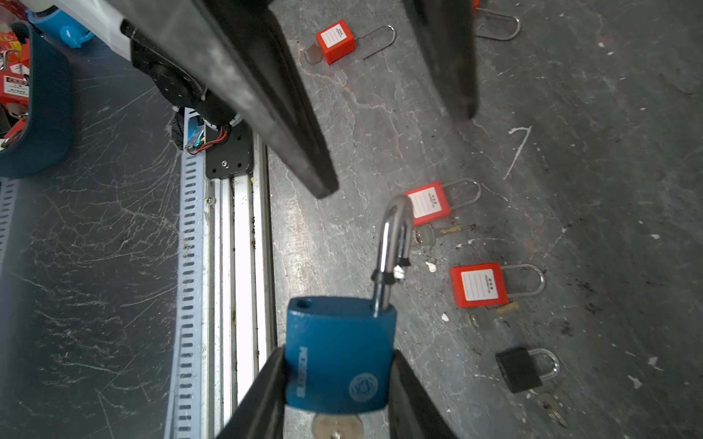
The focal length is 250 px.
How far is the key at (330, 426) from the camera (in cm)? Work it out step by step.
Actual span ≈ 2.0 cm
Opposite edges: (311, 426), (363, 426)
Span in pixels = 363 - 311 = 52 px
Depth = focal length × actual span / span in pixels = 250 × 2.0 / 52 = 9.6 cm
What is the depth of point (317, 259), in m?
0.31
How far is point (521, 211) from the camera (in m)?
0.28
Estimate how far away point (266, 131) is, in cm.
6.9
